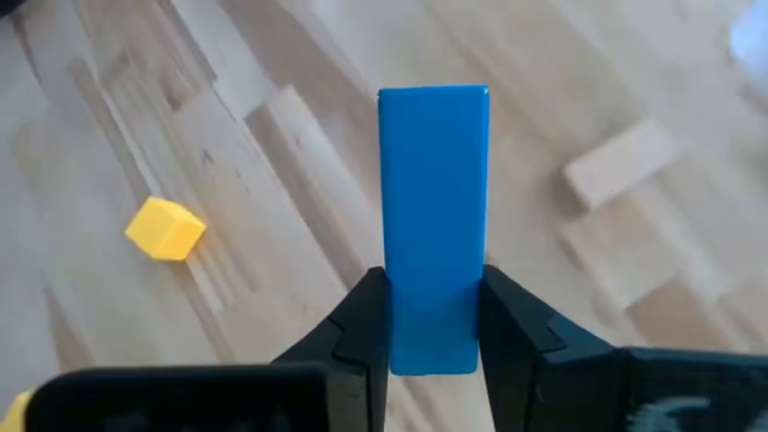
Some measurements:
Let's figure out how wide the blue bar is.
A: 8.8 centimetres
B: 4.5 centimetres
C: 2.3 centimetres
D: 17.2 centimetres
Answer:
C
Let's figure out how wide the plain wooden block near <641, 150> is.
Answer:
2.9 centimetres
Give me the range from the camera to the blue bar.
A: 8.4 centimetres
B: 3.9 centimetres
Answer:
A
What is the length of the blue bar at its widest or tallest, whichever is longer?
A: 3.8 centimetres
B: 23.3 centimetres
C: 12.7 centimetres
D: 6.9 centimetres
Answer:
D
